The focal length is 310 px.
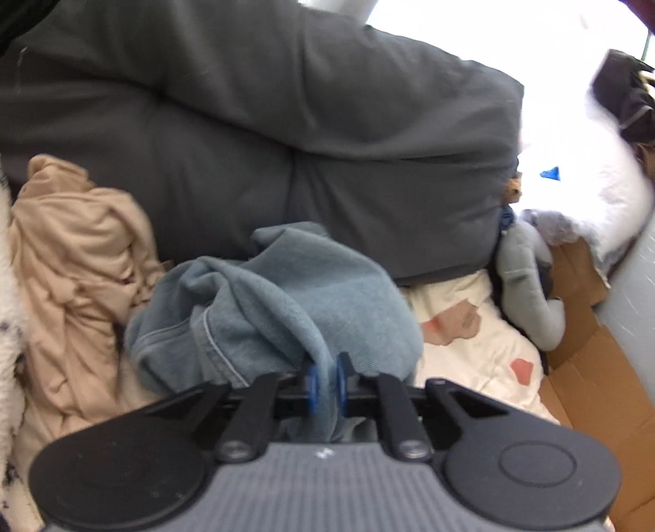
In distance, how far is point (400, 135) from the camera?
1.186ft

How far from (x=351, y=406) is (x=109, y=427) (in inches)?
2.96

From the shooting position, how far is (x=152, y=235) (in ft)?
0.937

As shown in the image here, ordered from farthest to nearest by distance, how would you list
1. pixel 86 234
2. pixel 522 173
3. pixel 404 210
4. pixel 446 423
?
pixel 522 173, pixel 404 210, pixel 86 234, pixel 446 423

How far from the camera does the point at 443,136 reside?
375 mm

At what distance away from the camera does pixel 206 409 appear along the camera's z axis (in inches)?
2.92

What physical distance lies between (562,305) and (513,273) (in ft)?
0.822

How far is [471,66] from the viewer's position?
379 millimetres

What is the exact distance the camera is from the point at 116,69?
0.191 meters

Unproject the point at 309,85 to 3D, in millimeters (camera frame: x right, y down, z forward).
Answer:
(-20, -219, 278)

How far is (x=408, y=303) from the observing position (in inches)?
20.83

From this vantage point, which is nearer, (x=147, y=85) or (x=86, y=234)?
(x=86, y=234)

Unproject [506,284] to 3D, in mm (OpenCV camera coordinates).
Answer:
(356, -1, 527)

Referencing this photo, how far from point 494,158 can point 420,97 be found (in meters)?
0.194

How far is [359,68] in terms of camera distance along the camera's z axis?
0.943ft

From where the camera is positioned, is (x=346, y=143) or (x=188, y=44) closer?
(x=188, y=44)

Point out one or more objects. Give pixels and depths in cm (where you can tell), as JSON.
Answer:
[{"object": "blue denim garment", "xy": [283, 295]}, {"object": "dark grey cushion", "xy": [254, 123], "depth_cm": 28.6}]

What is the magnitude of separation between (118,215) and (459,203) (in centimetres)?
48.3
